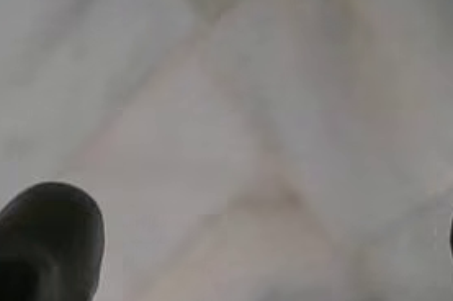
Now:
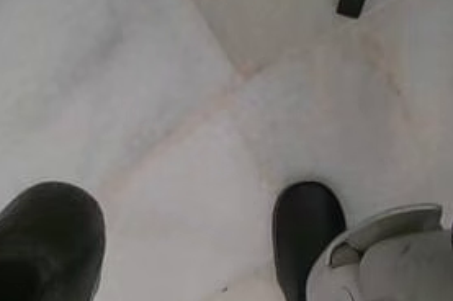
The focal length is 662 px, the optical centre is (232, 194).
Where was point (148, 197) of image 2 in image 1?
[129, 141]
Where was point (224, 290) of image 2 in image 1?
[210, 223]
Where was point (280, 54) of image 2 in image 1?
out of view
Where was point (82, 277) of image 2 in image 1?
on the gripper
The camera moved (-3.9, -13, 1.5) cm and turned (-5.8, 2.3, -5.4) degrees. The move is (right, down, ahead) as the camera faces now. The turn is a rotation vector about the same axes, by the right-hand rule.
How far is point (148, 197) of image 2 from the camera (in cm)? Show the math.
In image 1: (129, 141)
Lens distortion: small
Corrected for the turn = (129, 141) rotated by (5.8, -2.3, 5.4) degrees = (109, 61)
Parallax in y = 61 - 197 = -136 px
Pixels from centre = 61 - 194 = -133 px
Depth = (focal length × move down - pixels from centre × move ahead) / parallax = (662 × (-13) - (-133) × 1.5) / (-136) = (-8606 - (-199.5)) / (-136) = -8406.5 / (-136) = 61.8 cm
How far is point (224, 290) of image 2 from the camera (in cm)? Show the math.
In image 1: (210, 223)
Lens distortion: small
Corrected for the turn = (210, 223) rotated by (5.8, -2.3, 5.4) degrees = (184, 153)
Parallax in y = 153 - 290 = -137 px
Pixels from centre = 153 - 194 = -41 px
Depth = (focal length × move down - pixels from centre × move ahead) / parallax = (662 × (-13) - (-41) × 1.5) / (-137) = (-8606 - (-61.5)) / (-137) = -8544.5 / (-137) = 62.4 cm
